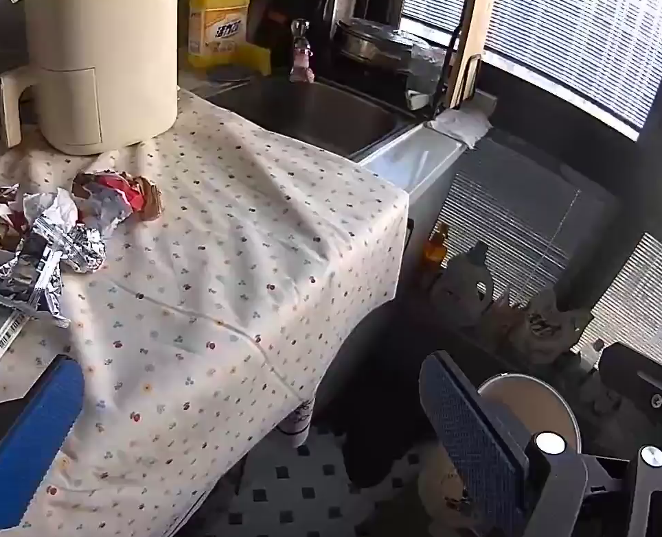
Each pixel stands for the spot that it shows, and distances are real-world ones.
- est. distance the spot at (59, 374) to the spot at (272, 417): 41.2 centimeters
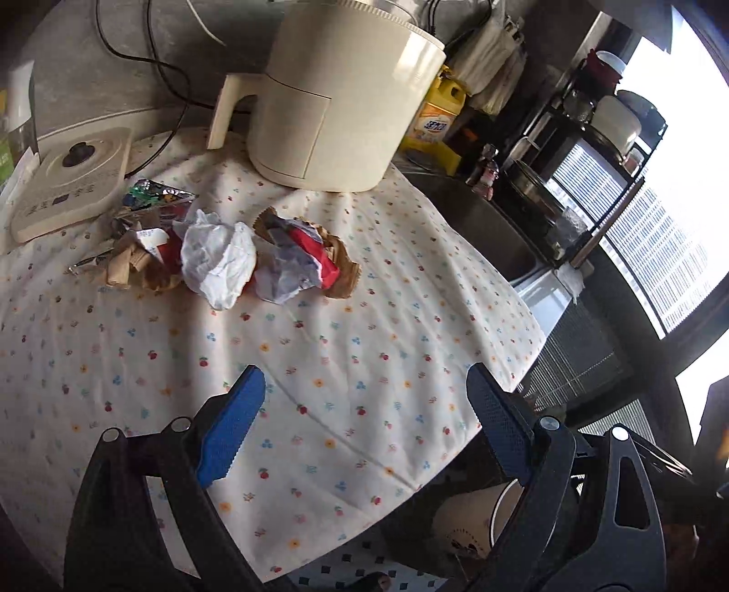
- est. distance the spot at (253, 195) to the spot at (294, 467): 29.6 centimeters
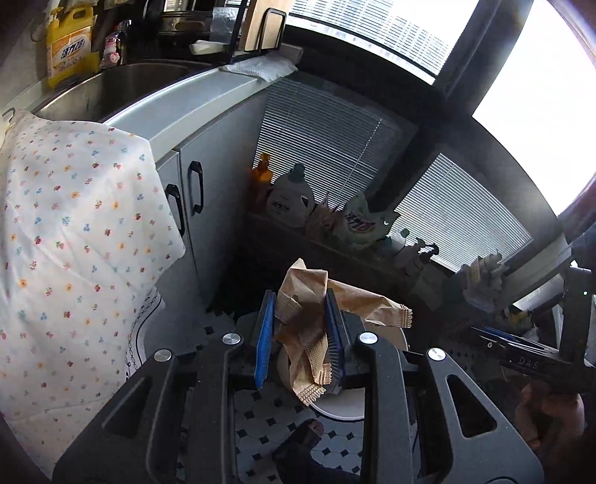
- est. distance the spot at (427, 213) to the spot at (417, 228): 8.5 centimeters
